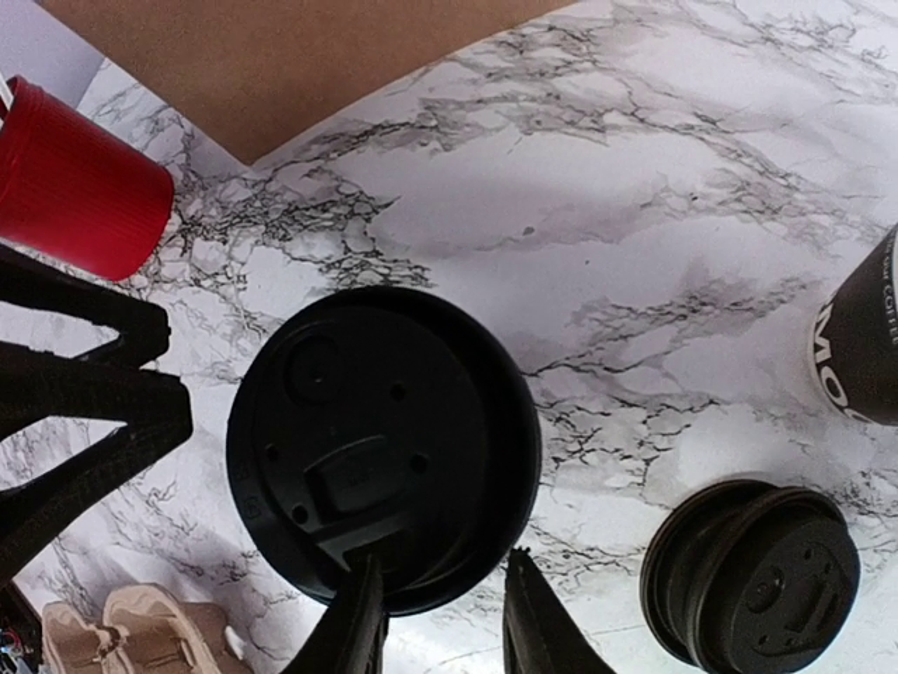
To drag a cursor across this photo from the lid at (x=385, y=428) to the red cup at (x=86, y=200), which way would you move the mouse, left or right?

left

Which direction, right or left, do you sweep the black cup at (x=856, y=326) to get it closer to the gripper, as the camera sees it?

left

After turning the image a quarter turn counterclockwise, would the black cup at (x=856, y=326) sit above or below the red cup at (x=86, y=200)?

above

